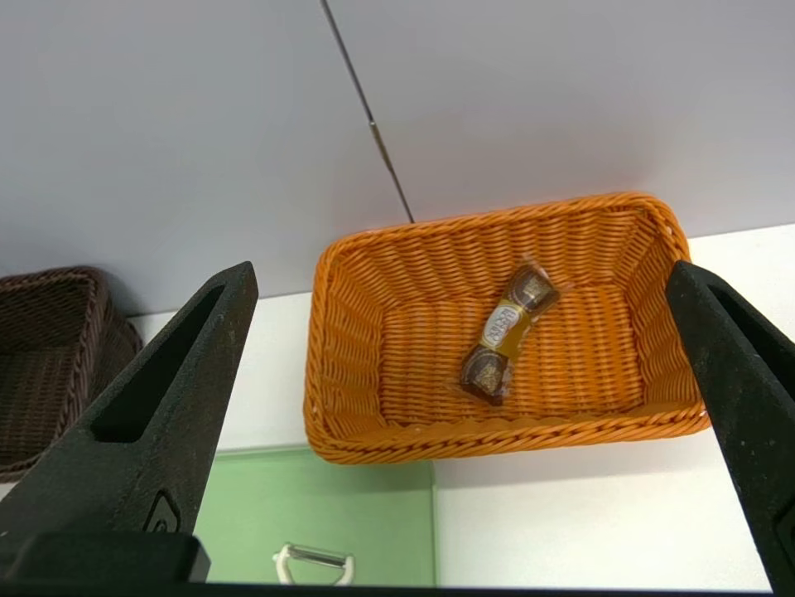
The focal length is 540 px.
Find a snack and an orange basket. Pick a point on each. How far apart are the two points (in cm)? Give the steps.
Snack: at (528, 297), depth ≈ 44.4 cm
Orange basket: at (411, 279), depth ≈ 50.0 cm
Offset across the image ≈ 9.9 cm
Depth offset = 50.0 − 44.4 = 5.6 cm
Distance = √(offset across the image² + depth offset²) = √(9.9² + 5.6²) = 11.4 cm
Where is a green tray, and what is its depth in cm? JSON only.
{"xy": [281, 498], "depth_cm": 46.7}
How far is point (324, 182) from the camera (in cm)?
42.1
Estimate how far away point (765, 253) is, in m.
0.48
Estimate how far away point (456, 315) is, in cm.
50.3
